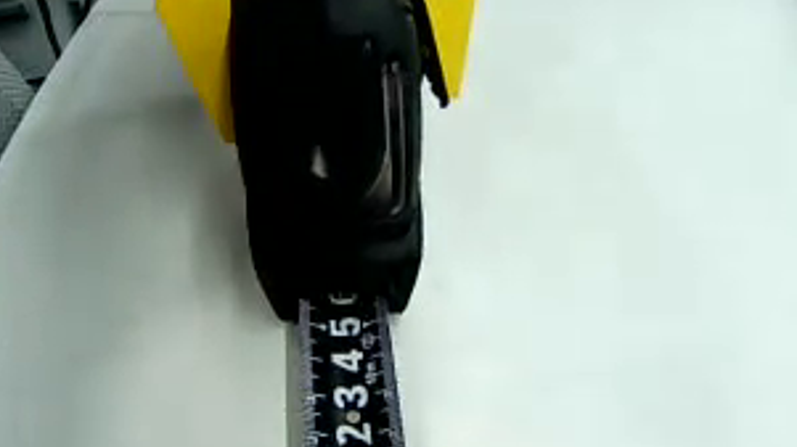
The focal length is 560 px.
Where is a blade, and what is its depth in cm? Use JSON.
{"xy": [348, 392], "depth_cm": 13.0}
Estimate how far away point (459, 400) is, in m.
0.14
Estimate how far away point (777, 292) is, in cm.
15.1
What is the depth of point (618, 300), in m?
0.16
